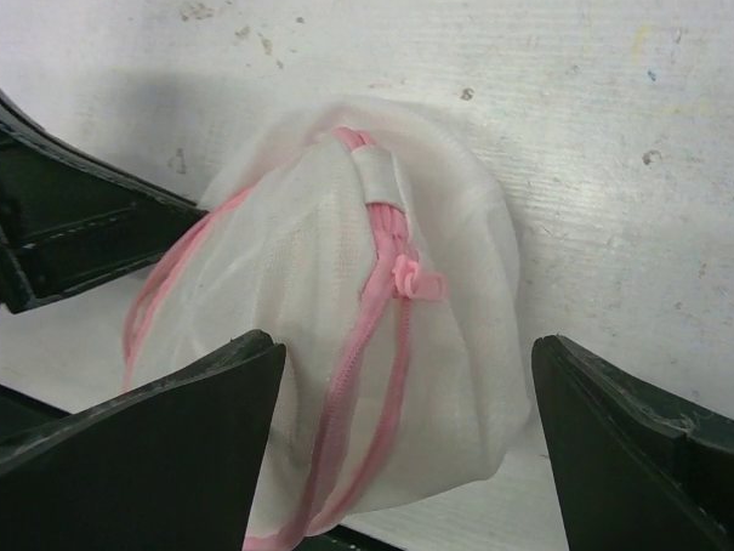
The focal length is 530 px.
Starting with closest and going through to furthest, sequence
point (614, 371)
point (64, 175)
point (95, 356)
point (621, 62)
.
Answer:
point (614, 371) < point (621, 62) < point (64, 175) < point (95, 356)

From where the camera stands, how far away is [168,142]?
0.286 metres

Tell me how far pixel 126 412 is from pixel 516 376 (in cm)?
11.8

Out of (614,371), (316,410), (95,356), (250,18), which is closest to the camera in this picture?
(614,371)

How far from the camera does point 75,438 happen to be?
0.073 m

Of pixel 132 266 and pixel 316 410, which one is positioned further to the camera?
pixel 132 266

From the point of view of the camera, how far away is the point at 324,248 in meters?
0.148

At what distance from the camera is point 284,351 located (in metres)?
0.146

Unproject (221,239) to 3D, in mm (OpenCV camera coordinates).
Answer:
(-49, -12, 183)

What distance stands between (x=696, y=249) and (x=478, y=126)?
3.79 inches

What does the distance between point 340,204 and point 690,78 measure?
0.460 feet

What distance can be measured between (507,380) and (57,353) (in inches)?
10.47

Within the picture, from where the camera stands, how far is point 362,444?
146 millimetres

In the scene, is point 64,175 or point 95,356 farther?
point 95,356

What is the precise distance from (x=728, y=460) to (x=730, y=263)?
0.486 ft

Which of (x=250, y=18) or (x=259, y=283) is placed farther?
(x=250, y=18)

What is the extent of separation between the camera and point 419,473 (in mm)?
155

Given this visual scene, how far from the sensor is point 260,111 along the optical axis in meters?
0.262

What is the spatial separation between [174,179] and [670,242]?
0.774 ft

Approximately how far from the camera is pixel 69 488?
0.209 feet

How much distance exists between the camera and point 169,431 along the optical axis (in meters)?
0.089

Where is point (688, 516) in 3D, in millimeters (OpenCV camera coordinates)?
(42, 32, 65)

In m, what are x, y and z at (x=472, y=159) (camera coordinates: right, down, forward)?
(0.039, -0.042, 0.191)
